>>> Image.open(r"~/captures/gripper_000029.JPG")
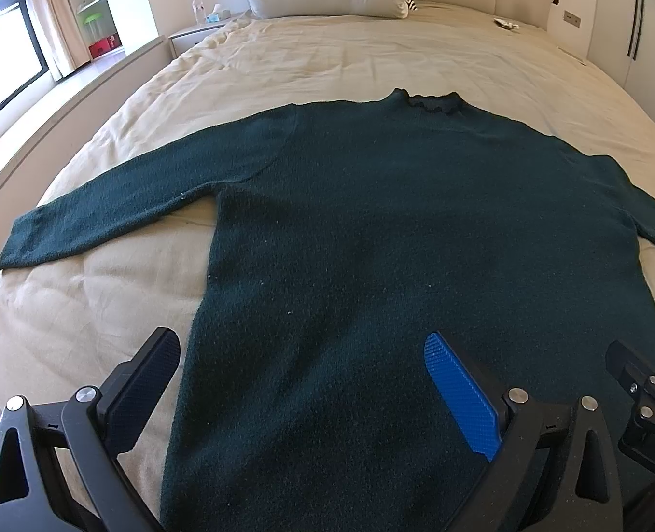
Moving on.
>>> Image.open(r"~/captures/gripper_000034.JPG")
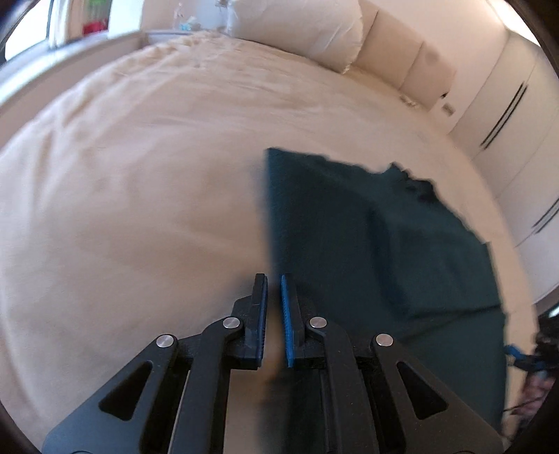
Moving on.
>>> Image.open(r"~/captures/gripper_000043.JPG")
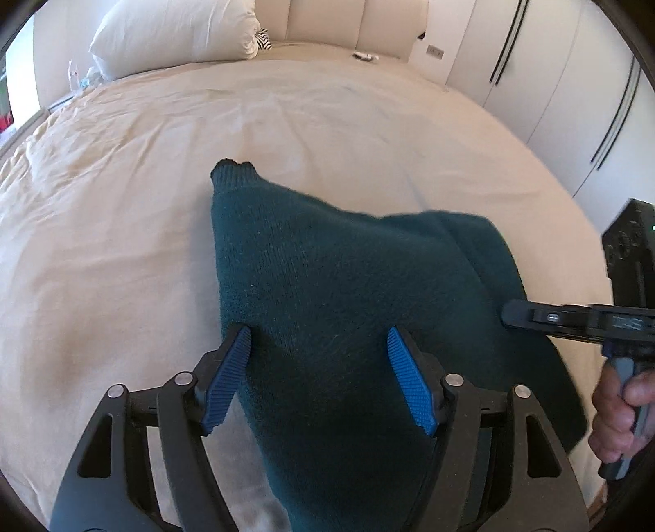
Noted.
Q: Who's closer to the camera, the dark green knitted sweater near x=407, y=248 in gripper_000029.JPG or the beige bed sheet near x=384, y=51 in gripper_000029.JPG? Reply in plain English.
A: Out of the dark green knitted sweater near x=407, y=248 in gripper_000029.JPG and the beige bed sheet near x=384, y=51 in gripper_000029.JPG, closest to the camera is the dark green knitted sweater.
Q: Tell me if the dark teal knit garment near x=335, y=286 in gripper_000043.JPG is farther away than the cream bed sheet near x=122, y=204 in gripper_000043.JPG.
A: No.
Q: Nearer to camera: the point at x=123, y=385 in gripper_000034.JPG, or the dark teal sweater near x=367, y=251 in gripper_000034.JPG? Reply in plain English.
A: Between the point at x=123, y=385 in gripper_000034.JPG and the dark teal sweater near x=367, y=251 in gripper_000034.JPG, the one closer to the camera is the point at x=123, y=385 in gripper_000034.JPG.
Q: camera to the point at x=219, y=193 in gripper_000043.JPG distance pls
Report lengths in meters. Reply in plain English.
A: The point at x=219, y=193 in gripper_000043.JPG is at a depth of 0.176 metres.
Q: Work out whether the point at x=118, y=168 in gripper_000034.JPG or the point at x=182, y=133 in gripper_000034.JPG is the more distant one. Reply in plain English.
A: Between the point at x=118, y=168 in gripper_000034.JPG and the point at x=182, y=133 in gripper_000034.JPG, the one lying at greater depth is the point at x=182, y=133 in gripper_000034.JPG.
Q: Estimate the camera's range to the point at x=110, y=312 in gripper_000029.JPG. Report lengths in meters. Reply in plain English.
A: The distance from the camera to the point at x=110, y=312 in gripper_000029.JPG is 0.237 metres.
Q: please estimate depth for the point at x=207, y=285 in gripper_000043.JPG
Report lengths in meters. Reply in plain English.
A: Seen from the camera, the point at x=207, y=285 in gripper_000043.JPG lies at a depth of 0.172 metres.
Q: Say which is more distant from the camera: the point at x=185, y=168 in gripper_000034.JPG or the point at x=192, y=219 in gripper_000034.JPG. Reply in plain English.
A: Of the point at x=185, y=168 in gripper_000034.JPG and the point at x=192, y=219 in gripper_000034.JPG, the more distant from the viewpoint is the point at x=185, y=168 in gripper_000034.JPG.
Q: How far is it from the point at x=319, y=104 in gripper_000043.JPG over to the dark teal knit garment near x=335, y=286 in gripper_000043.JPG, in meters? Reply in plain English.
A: The dark teal knit garment near x=335, y=286 in gripper_000043.JPG lies at a distance from the point at x=319, y=104 in gripper_000043.JPG of about 0.415 metres.
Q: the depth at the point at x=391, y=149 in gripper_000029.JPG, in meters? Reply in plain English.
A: Looking through the camera, the point at x=391, y=149 in gripper_000029.JPG is about 0.352 metres away.
